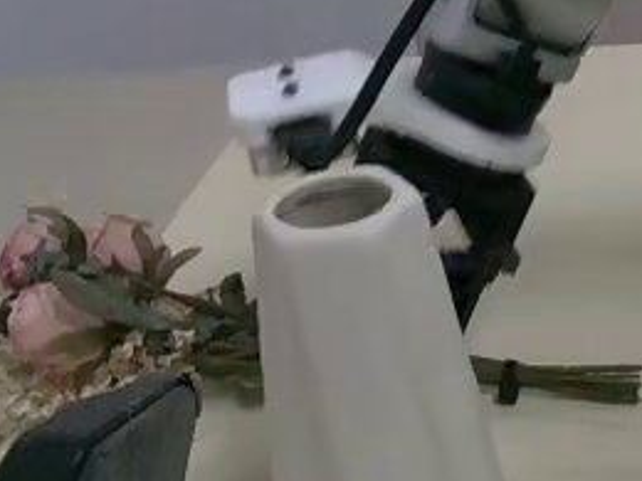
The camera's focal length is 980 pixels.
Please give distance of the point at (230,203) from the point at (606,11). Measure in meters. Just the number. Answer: 0.290
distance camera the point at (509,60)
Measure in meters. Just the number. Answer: 0.349
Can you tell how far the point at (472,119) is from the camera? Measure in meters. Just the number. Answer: 0.359
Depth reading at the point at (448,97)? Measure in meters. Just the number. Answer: 0.357
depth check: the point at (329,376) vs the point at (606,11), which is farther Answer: point at (606,11)
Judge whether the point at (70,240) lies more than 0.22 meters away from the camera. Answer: Yep
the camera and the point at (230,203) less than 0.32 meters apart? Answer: Nope
